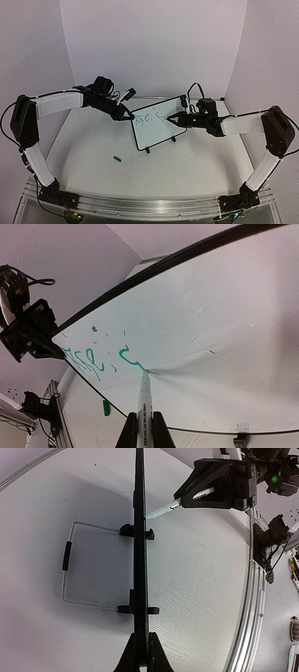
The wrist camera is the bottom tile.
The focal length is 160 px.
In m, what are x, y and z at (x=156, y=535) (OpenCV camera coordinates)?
(0.016, -0.055, 0.358)

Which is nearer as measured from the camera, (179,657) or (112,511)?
(179,657)

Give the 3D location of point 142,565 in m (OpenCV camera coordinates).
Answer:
(-0.003, 0.003, 0.078)

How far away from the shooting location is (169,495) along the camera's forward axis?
432mm

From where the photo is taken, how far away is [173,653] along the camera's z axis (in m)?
0.27

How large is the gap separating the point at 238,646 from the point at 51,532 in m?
0.50

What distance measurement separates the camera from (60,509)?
0.29 meters

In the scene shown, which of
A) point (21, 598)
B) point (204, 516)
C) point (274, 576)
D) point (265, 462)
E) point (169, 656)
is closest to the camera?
point (265, 462)

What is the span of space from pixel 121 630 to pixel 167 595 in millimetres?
115

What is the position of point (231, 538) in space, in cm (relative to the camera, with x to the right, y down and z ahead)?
(26.9, -6.9, 47.0)

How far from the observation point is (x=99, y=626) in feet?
0.80

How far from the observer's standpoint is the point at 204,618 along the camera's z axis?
1.061 feet

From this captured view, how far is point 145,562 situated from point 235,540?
495mm

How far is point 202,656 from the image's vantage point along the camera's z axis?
0.943 feet

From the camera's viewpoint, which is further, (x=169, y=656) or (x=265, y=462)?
(x=169, y=656)

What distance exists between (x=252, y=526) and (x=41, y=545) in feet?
2.30

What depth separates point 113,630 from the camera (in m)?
0.25

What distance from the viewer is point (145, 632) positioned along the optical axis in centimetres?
6.9

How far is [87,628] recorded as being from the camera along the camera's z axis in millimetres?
235

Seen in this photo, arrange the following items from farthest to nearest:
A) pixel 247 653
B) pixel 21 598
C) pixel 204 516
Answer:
pixel 204 516 > pixel 247 653 > pixel 21 598

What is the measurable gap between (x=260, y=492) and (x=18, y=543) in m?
0.84

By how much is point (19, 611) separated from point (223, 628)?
0.43 metres

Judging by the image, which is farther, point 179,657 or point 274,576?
point 274,576
